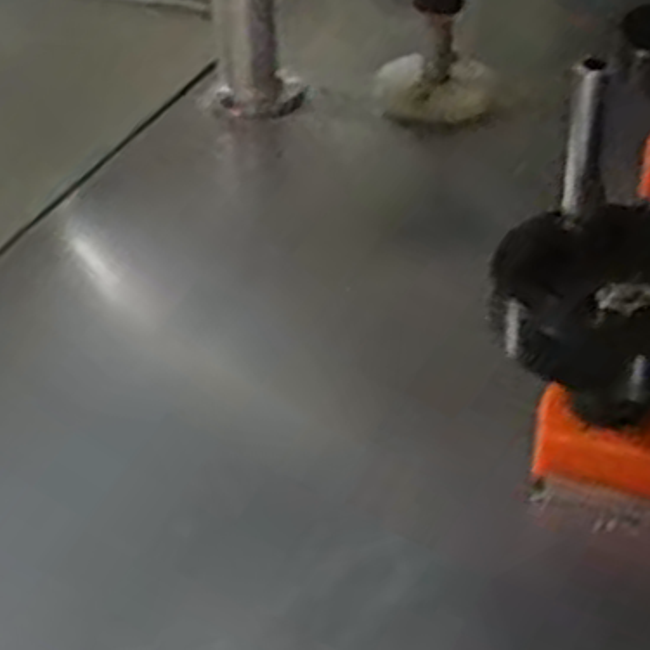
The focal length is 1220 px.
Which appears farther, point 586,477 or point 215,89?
point 215,89

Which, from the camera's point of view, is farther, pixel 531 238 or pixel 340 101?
pixel 340 101

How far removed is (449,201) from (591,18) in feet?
1.24

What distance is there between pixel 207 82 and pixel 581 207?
0.37m

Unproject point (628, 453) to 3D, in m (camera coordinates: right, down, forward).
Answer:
(0.119, 0.050, 0.479)

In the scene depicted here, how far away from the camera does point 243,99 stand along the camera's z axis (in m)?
0.81

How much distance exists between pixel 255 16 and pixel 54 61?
562mm

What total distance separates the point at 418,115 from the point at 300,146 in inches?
3.17

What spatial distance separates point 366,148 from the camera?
0.82 metres

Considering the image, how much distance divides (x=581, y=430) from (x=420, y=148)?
36.4 centimetres

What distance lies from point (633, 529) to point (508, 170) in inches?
14.64

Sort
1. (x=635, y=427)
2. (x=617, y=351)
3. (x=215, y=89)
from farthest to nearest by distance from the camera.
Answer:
(x=215, y=89) → (x=635, y=427) → (x=617, y=351)

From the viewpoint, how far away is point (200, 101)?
2.574 feet

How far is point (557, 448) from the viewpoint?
19.19 inches

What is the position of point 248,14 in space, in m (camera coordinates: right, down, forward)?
(-0.050, -0.202, 0.791)

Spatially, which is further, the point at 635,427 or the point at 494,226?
the point at 494,226

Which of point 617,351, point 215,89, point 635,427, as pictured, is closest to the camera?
point 617,351

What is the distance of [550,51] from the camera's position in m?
1.14

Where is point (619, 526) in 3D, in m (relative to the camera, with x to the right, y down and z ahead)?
(0.117, 0.080, 0.487)

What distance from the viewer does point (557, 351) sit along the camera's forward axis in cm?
42.7

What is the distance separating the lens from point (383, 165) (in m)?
0.83

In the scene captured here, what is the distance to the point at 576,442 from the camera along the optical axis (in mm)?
484

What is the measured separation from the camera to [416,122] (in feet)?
2.61
